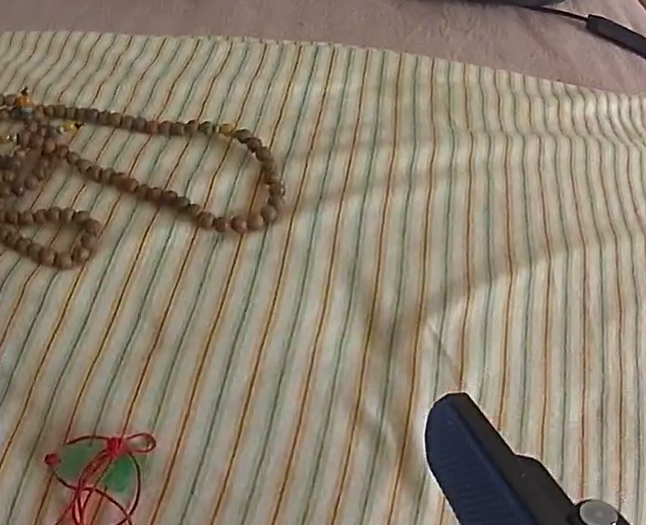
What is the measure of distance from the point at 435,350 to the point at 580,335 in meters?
0.066

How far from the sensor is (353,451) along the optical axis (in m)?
0.182

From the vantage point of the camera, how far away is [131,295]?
0.662 ft

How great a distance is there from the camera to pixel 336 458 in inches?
7.11

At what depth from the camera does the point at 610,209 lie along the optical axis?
0.822ft

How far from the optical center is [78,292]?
0.199 m

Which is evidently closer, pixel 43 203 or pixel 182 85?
pixel 43 203

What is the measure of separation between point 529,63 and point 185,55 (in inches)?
8.14

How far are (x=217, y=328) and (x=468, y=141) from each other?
0.147 meters

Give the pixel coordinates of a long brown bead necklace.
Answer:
(18, 167)

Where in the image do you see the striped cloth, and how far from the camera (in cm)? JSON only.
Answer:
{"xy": [387, 236], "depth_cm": 23.0}

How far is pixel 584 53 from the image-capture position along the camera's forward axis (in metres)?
0.336

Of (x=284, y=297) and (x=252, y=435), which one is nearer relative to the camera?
(x=252, y=435)

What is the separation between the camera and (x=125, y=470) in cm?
16.6

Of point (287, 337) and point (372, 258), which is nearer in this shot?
point (287, 337)

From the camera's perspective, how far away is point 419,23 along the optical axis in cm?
32.8

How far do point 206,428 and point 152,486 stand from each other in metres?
0.027

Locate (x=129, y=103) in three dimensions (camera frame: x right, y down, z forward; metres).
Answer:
(-0.093, -0.078, 0.258)

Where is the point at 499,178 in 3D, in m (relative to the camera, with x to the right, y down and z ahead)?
(0.082, -0.037, 0.252)
